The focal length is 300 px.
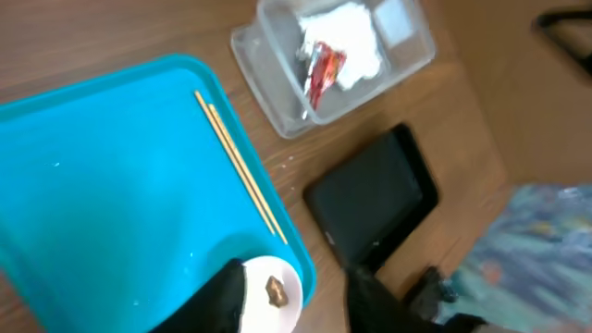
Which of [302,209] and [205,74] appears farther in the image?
[302,209]

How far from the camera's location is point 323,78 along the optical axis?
1.587 ft

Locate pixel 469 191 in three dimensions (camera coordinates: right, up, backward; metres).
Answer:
(0.425, -0.058, -0.737)

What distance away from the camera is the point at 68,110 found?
0.35m

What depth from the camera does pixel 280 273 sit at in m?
0.43

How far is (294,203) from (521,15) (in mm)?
662

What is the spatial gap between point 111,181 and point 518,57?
0.86 metres

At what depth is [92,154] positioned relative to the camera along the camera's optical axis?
359mm

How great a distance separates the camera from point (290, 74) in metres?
0.40

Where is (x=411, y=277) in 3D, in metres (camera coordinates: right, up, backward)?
(0.230, -0.220, -0.602)

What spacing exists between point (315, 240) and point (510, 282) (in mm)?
851

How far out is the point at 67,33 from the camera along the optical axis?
363 mm

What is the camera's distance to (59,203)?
13.35 inches

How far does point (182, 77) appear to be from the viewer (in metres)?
0.42

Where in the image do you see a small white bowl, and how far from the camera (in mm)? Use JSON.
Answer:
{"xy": [262, 311], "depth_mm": 428}

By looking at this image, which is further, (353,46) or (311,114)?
(353,46)

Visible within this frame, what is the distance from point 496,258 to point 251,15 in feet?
3.38

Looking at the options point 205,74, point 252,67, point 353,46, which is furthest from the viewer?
point 353,46
